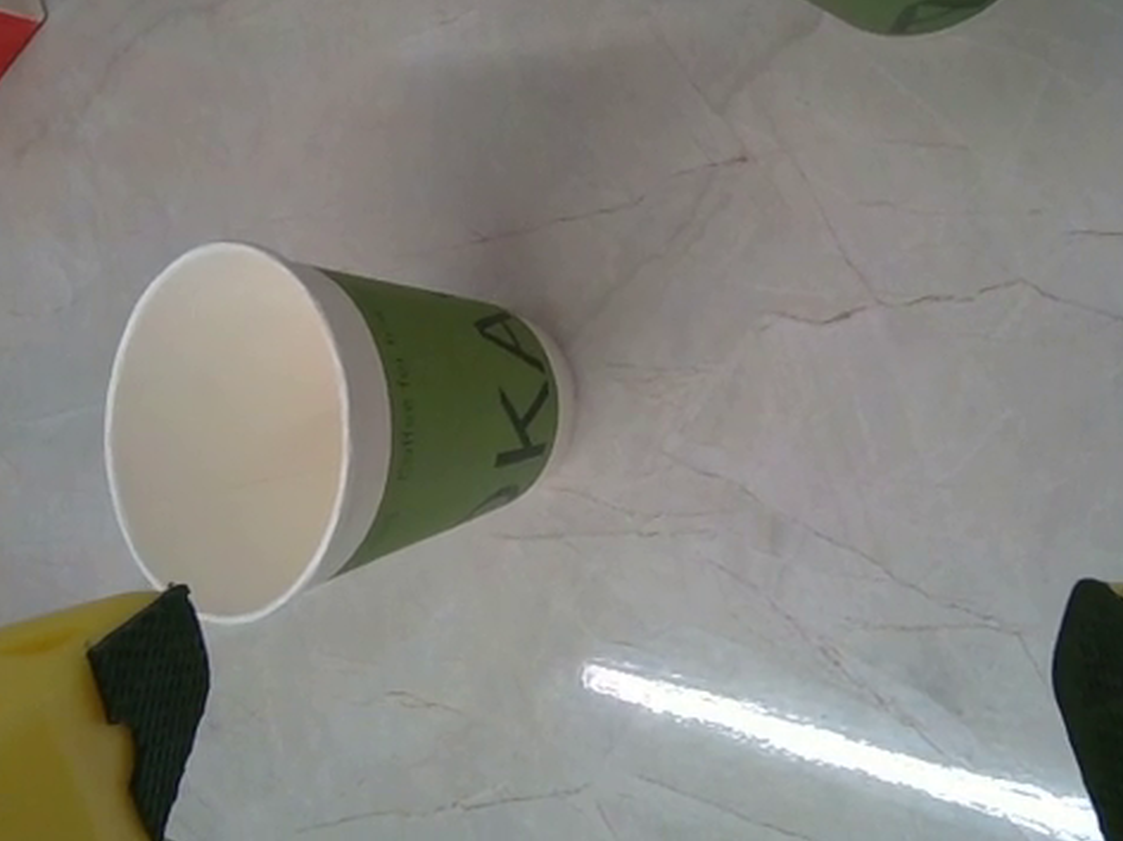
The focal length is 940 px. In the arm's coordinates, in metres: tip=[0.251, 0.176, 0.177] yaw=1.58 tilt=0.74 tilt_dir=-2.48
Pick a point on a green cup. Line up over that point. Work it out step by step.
Green cup: pixel (309, 421)
Going straight down, the gripper lands at: (946, 475)
Offset right in the picture ~ -0.164 m
Offset up in the picture ~ 0.016 m
Picture right, in the arm's axes = (cos(yaw), sin(yaw)) = (cos(1.58), sin(1.58)) = (-0.009, 1.000)
Picture up, in the arm's axes = (-sin(yaw), cos(yaw)) = (-1.000, -0.009)
Move = offset right * picture right + offset up * picture up = -0.164 * (-0.009, 1.000) + 0.016 * (-1.000, -0.009) = (-0.015, -0.164) m
Target = tip + move = (0.251, 0.176) + (-0.015, -0.164) = (0.236, 0.012) m
Distance to move = sqrt((-0.015)**2 + (-0.164)**2) = 0.165 m
Lined up before the move (within 0.02 m)? 0.165 >= 0.02, so no
